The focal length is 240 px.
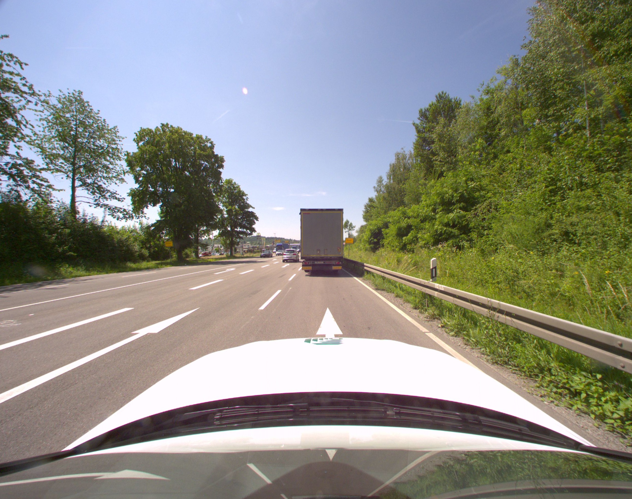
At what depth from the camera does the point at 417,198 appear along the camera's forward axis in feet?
73.6

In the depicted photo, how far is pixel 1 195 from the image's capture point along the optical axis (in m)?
16.4

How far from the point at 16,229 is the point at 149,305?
766 inches

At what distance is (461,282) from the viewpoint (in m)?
8.89

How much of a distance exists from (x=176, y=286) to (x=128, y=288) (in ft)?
5.59

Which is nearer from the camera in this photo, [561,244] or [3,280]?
[561,244]

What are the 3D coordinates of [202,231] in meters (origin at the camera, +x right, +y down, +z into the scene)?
(-25.89, -3.66, 52.09)

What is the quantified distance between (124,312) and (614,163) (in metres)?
16.0

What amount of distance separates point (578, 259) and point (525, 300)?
2.18 meters

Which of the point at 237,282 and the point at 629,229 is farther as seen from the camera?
the point at 237,282

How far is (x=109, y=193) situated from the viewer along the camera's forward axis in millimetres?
24019

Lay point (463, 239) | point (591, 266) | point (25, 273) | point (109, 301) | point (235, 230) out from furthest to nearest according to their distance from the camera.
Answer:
point (235, 230) > point (25, 273) > point (463, 239) > point (109, 301) > point (591, 266)

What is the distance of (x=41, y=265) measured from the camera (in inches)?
686

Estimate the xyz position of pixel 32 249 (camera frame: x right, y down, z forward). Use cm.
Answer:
(-2125, 14, 1742)

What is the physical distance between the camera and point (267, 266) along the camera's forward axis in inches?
863

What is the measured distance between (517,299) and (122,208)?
32665mm

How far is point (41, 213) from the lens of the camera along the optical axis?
18.9 metres

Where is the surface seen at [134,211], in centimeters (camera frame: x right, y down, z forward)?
(-1998, -384, 2540)

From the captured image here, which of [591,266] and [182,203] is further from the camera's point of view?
[182,203]

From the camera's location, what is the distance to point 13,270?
15.0 metres

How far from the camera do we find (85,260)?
20.8m

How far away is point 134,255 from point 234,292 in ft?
89.5

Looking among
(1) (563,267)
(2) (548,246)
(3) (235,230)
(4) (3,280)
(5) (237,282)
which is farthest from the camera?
(3) (235,230)
